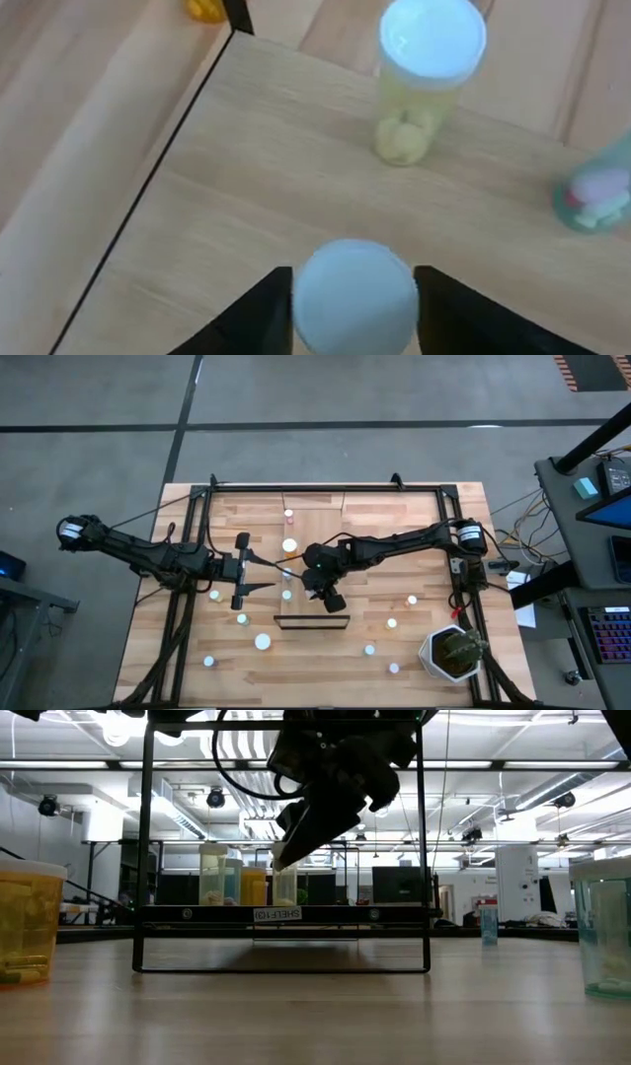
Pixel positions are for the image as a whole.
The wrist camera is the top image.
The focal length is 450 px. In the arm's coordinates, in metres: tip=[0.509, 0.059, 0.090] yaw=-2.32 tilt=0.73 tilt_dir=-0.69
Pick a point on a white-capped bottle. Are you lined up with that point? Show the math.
White-capped bottle: at (354, 303)
Where the gripper would land if lowered vertically: (363, 290)
Offset right in the image ≈ -0.003 m
Offset up in the image ≈ -0.006 m
Image right, in the arm's axes = (cos(yaw), sin(yaw)) = (cos(-2.32), sin(-2.32)) = (-0.681, -0.732)
Image up, in the arm's axes = (-sin(yaw), cos(yaw)) = (0.732, -0.681)
Move = offset right × image right + offset up × image up = -0.003 × (-0.681, -0.732) + (-0.006) × (0.732, -0.681) = (-0.002, 0.006) m
Goal = tip + move = (0.509, 0.059) + (-0.002, 0.006) = (0.507, 0.065) m
Length of the move = √((-0.002)² + 0.006²) = 0.006 m
Lined up (within 0.02 m)? 0.006 < 0.02, so yes
